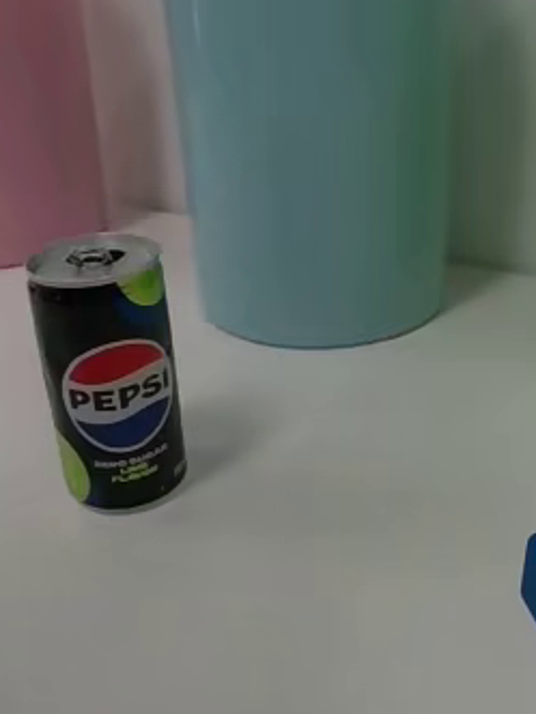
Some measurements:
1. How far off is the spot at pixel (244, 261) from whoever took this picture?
45.7 cm.
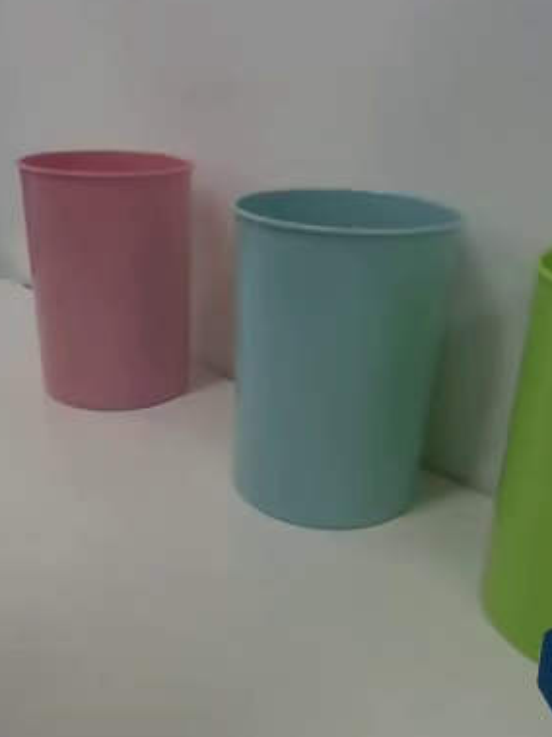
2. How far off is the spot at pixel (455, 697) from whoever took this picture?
41.3 cm.
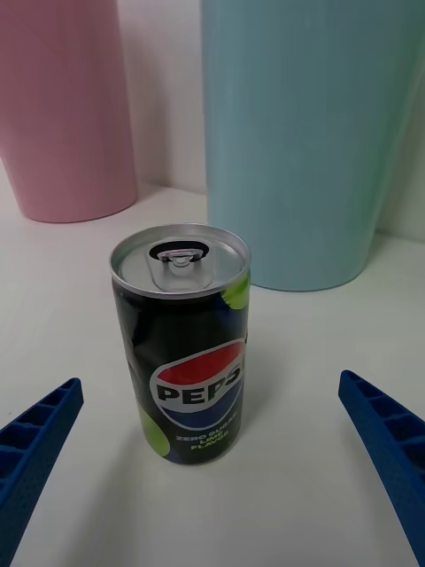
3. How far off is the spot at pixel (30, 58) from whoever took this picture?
30.6 cm.
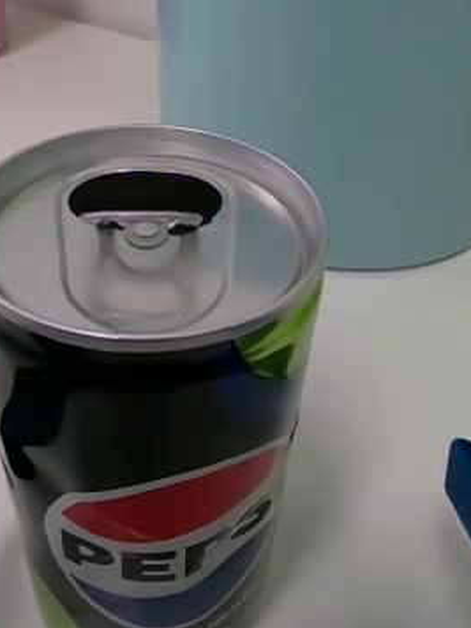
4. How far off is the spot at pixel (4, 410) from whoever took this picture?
9.5 cm.
